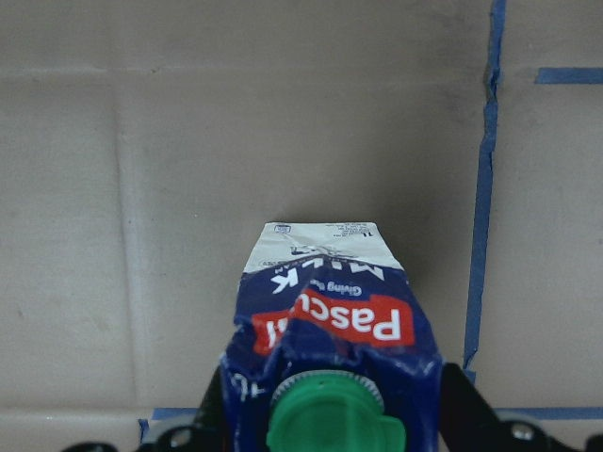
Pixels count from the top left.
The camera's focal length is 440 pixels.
Q1. Say how far pixel (x=372, y=402) is from the green cap near (x=330, y=424). Report lengths in centimetres. Answer in JSON.
A1. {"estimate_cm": 1.2}

Q2. Can you tell how far the green cap near (x=330, y=424) is from the camera (centimetres)? Answer in JSON.
A2. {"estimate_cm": 11.1}

Q3. Find the depth of pixel (x=220, y=389). Report lengths in centimetres. Answer in JSON.
A3. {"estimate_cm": 13.0}

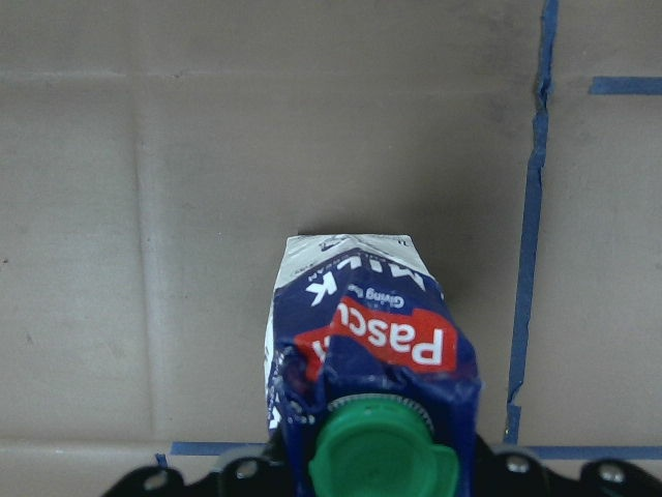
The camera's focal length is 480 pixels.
Q4. Say how far the cap near (x=377, y=455) is from pixel (x=485, y=70). Report lengths in centimetres. Answer in JSON.
A4. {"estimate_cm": 23.6}

Q5. Can you tell how far the cap near (x=377, y=455) is from the camera (centimetres)? Answer in JSON.
A5. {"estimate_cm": 10.9}

Q6. Find the depth of pixel (x=241, y=366). Report lengths in centimetres. Answer in JSON.
A6. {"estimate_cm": 31.1}

